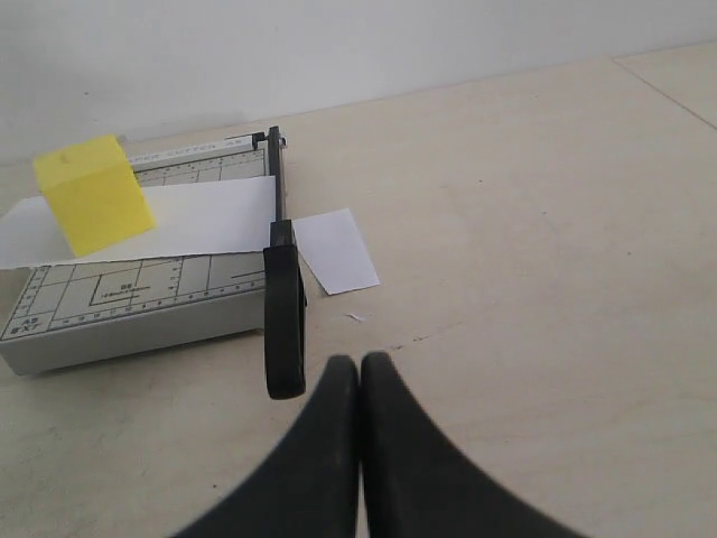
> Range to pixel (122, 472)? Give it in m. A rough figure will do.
approximately 0.31 m
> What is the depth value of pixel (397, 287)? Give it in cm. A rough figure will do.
approximately 39 cm
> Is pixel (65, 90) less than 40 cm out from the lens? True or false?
false
